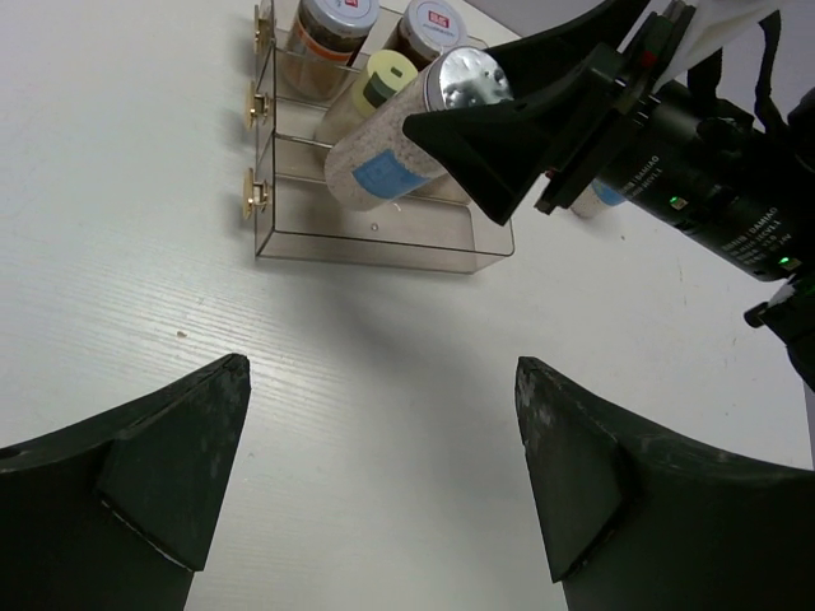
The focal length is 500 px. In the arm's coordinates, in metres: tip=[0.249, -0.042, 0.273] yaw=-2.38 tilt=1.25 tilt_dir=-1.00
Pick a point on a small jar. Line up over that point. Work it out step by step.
Small jar: at (329, 32)
Going straight down, the gripper lands at: (224, 428)
Gap right in the picture ≈ 0.032 m
Gap up in the picture ≈ 0.303 m
Picture right, in the arm's axes = (cos(yaw), sin(yaw)) = (cos(-2.38), sin(-2.38)) = (-0.724, -0.690)
Picture up, in the arm's axes = (-sin(yaw), cos(yaw)) = (0.690, -0.724)
Move = gap right × picture right + gap up × picture up = 0.032 × (-0.724, -0.690) + 0.303 × (0.690, -0.724) = (0.186, -0.241) m
Target = tip + move = (0.249, -0.042) + (0.186, -0.241) = (0.435, -0.283) m
Length of the move = √(0.186² + (-0.241)²) = 0.304 m
Lined up before the move (within 0.02 m)? 0.304 ≥ 0.02, so no
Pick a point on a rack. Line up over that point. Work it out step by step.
Rack: at (439, 232)
Going straight down, the gripper lands at: (224, 428)
Gap right in the picture ≈ 0.186 m
Gap up in the picture ≈ 0.200 m
Picture right, in the arm's axes = (cos(yaw), sin(yaw)) = (cos(-2.38), sin(-2.38)) = (-0.724, -0.690)
Picture up, in the arm's axes = (-sin(yaw), cos(yaw)) = (0.690, -0.724)
Move = gap right × picture right + gap up × picture up = 0.186 × (-0.724, -0.690) + 0.200 × (0.690, -0.724) = (0.003, -0.273) m
Target = tip + move = (0.249, -0.042) + (0.003, -0.273) = (0.252, -0.315) m
Length of the move = √(0.003² + (-0.273)²) = 0.273 m
Lined up before the move (within 0.02 m)? 0.273 ≥ 0.02, so no
